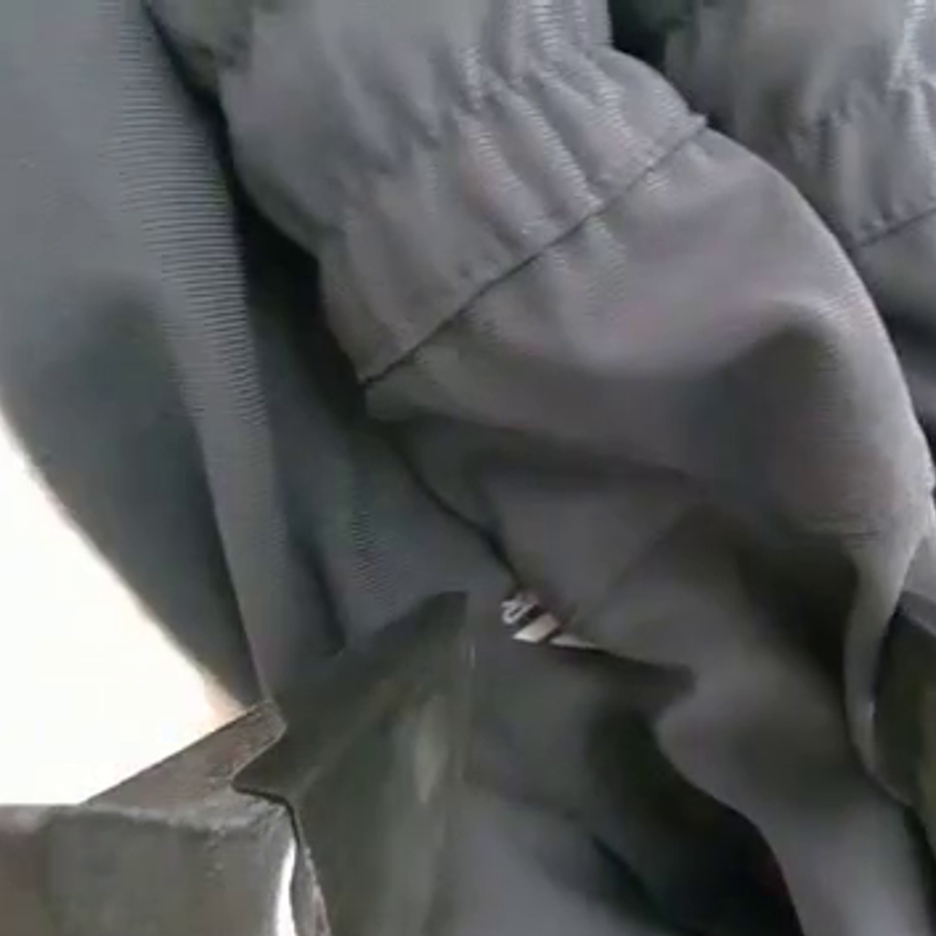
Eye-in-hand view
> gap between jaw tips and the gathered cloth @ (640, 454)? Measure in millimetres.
23
